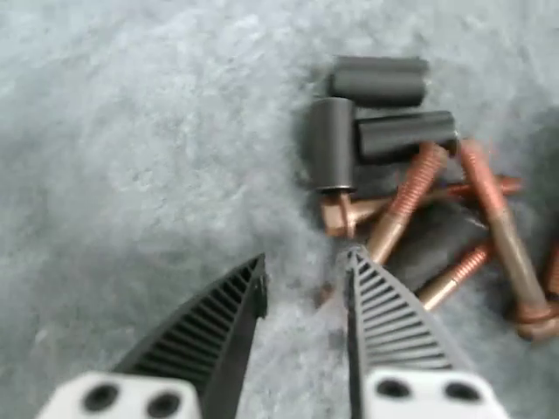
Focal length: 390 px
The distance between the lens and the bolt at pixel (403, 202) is 13.8 centimetres.
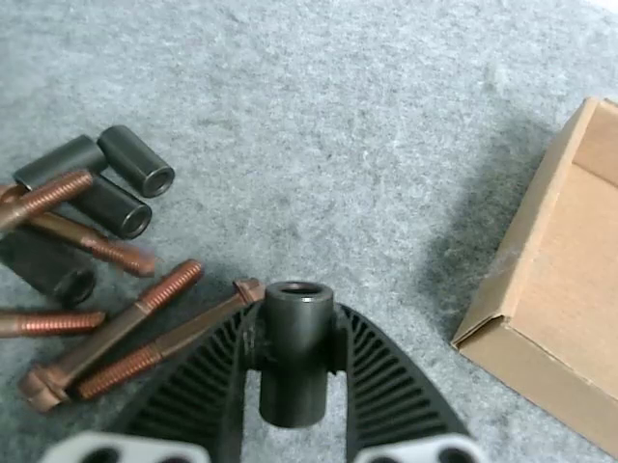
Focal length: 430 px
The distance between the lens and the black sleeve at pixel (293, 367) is 11.4 centimetres.
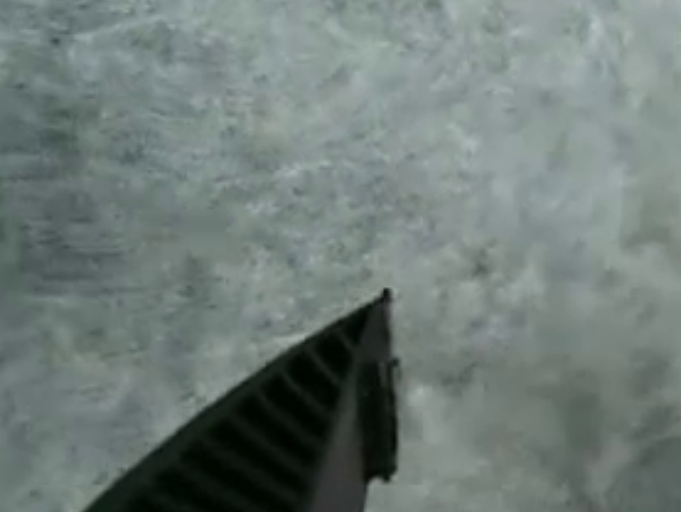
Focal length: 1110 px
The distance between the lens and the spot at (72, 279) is 19.3 centimetres.
